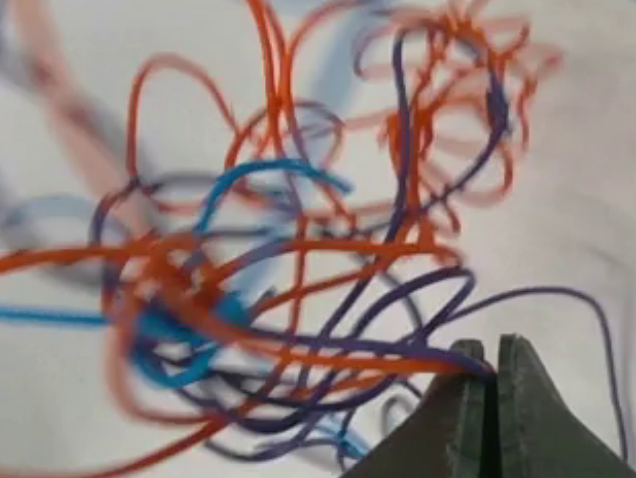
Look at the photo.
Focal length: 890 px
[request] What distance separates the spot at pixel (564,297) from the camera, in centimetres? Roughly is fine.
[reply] 23
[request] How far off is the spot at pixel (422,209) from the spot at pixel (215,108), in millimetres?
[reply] 135
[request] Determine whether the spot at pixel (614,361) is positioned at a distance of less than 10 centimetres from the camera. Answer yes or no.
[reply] no
